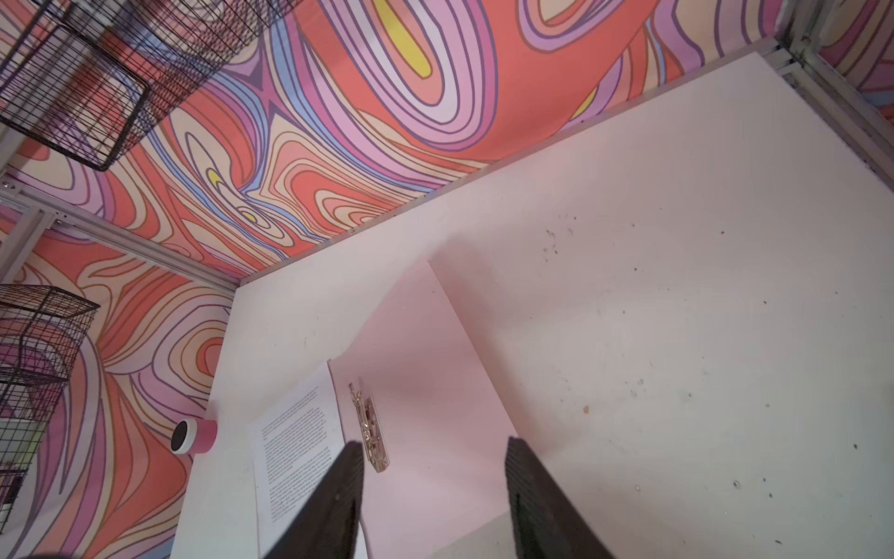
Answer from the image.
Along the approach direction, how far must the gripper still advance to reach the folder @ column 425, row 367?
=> Roughly 30.8 centimetres
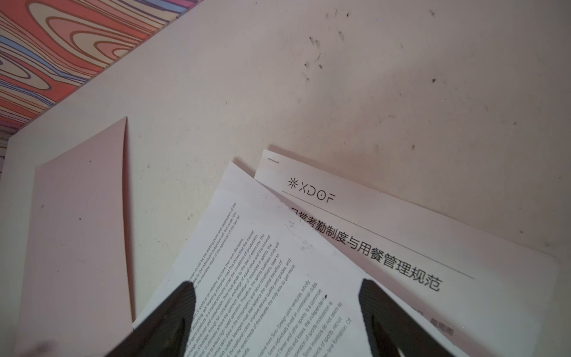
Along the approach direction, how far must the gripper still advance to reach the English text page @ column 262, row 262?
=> Roughly 7.5 centimetres
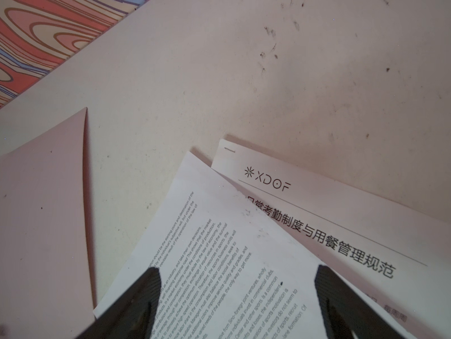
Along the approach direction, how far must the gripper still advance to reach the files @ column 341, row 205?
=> Roughly 6.0 centimetres
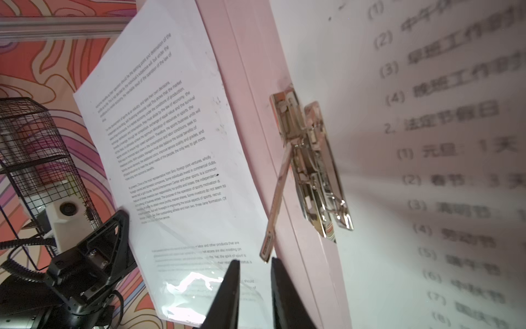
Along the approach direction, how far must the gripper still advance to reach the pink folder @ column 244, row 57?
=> Roughly 9.5 centimetres
